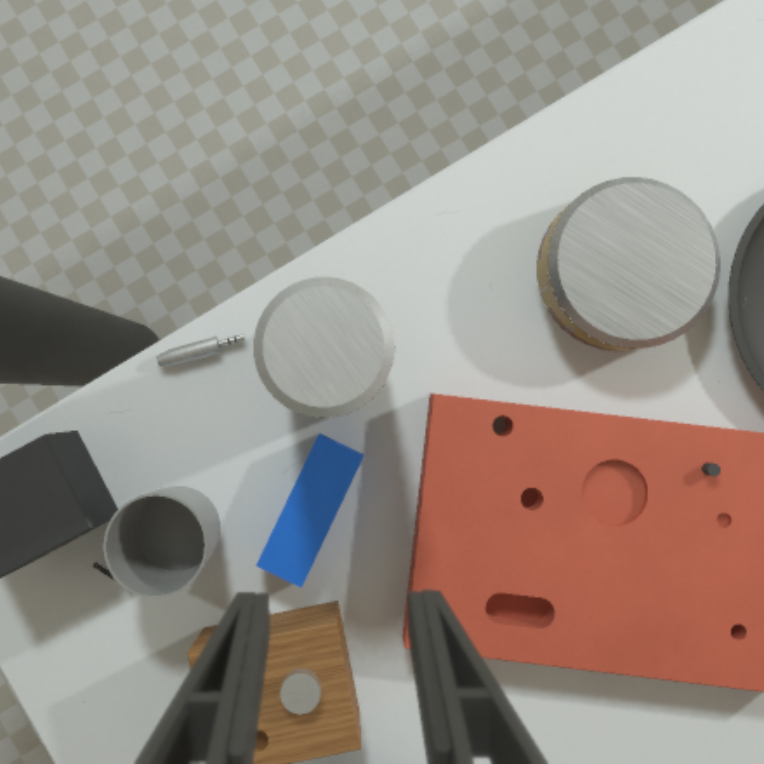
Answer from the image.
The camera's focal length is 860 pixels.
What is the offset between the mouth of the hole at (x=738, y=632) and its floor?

around 0.010 m

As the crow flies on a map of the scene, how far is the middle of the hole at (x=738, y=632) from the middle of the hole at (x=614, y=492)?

around 0.090 m

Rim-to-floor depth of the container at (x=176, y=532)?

around 0.048 m

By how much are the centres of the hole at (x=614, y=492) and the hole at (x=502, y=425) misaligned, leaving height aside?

around 0.064 m

